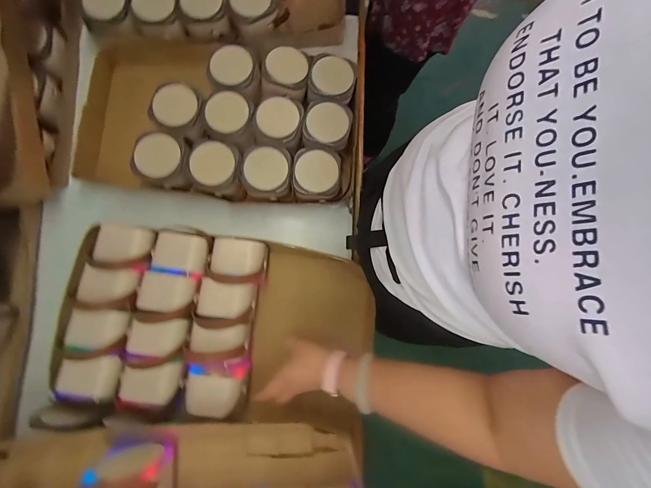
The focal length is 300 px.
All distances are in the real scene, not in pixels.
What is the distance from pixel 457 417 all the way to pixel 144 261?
503 millimetres

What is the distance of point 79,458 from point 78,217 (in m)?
0.40

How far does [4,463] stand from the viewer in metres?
0.43

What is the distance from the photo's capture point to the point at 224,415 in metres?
0.45

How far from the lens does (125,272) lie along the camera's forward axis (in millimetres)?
493

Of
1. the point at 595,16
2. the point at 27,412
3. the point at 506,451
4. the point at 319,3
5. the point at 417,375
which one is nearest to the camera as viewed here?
the point at 595,16

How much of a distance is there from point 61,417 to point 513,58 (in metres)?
0.72

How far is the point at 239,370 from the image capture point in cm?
48.2

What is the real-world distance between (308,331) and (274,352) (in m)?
0.08

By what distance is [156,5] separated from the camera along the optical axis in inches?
21.72

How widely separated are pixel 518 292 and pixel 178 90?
61.8 cm

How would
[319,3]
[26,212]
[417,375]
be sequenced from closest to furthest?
1. [417,375]
2. [26,212]
3. [319,3]

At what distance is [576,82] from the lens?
17.7cm

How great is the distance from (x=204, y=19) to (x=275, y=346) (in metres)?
0.64

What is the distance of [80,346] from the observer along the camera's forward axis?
0.47 m

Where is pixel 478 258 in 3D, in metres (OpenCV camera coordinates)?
(0.110, 0.011, 0.217)

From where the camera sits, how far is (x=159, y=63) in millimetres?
620

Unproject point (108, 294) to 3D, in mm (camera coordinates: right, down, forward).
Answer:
(-352, 82, 487)

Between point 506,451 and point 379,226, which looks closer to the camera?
point 506,451

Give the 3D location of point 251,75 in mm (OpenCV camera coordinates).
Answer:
(-134, -305, 547)

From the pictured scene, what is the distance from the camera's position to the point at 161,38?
592 mm

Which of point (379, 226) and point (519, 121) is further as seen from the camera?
point (379, 226)

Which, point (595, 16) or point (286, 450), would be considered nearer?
point (595, 16)
